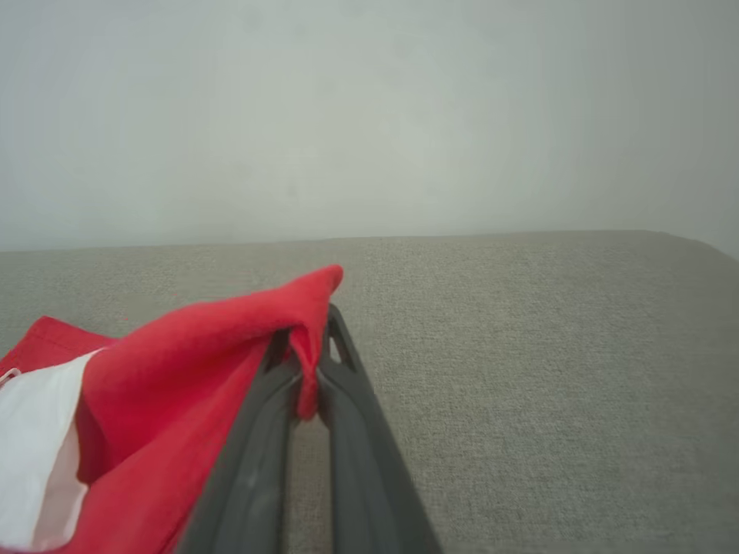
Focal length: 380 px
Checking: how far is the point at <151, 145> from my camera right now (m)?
It's 0.456 m away.

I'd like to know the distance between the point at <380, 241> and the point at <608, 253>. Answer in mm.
That's roughly 199 mm.

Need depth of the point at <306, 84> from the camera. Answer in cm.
I'd say 42.2 cm.

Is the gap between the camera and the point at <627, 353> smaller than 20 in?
yes

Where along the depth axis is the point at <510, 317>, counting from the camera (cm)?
Estimated at 27.1 cm.

